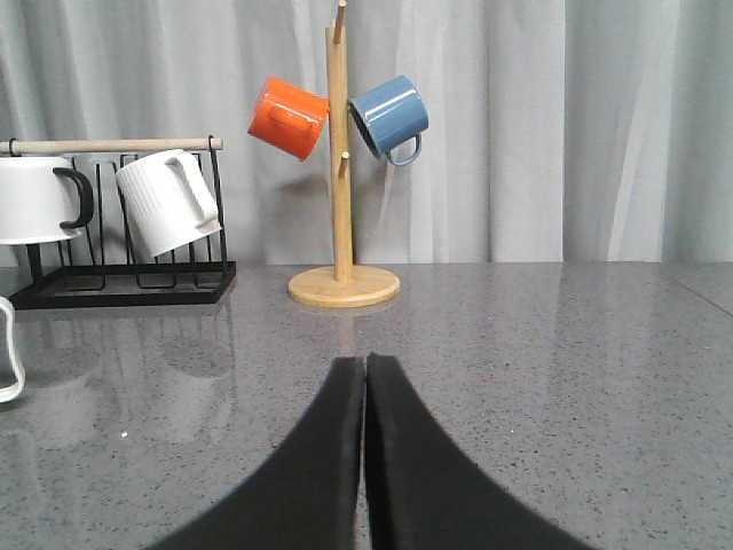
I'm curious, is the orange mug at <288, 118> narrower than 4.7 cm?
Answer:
no
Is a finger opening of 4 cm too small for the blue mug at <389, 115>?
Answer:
yes
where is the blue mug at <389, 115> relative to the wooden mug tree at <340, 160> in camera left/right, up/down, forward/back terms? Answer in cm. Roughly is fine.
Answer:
right: 5; up: 5; back: 0
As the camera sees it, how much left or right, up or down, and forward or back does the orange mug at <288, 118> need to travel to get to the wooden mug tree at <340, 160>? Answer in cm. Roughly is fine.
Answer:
right: 6; down: 5; forward: 0
